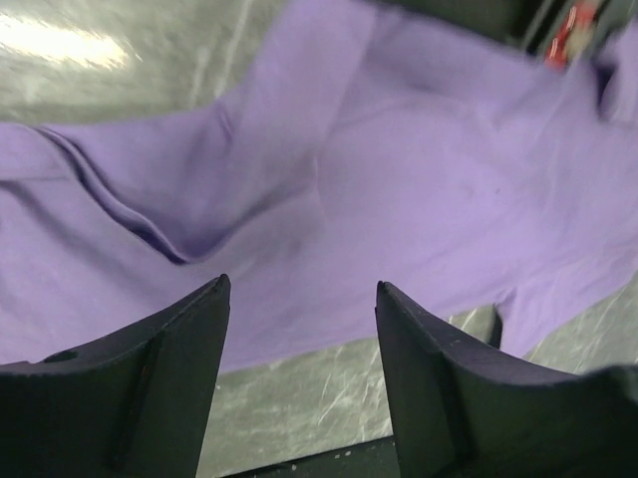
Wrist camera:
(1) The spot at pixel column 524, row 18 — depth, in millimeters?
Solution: 148 millimeters
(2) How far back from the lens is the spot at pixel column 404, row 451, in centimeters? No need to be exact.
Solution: 10 centimeters
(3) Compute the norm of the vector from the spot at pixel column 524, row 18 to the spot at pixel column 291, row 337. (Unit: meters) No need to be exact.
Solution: 0.23 meters
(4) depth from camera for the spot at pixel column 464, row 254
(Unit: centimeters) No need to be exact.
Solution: 33 centimeters
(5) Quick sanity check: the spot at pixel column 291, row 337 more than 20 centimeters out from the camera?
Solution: yes
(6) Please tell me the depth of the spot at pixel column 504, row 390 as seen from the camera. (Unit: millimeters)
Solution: 47 millimeters
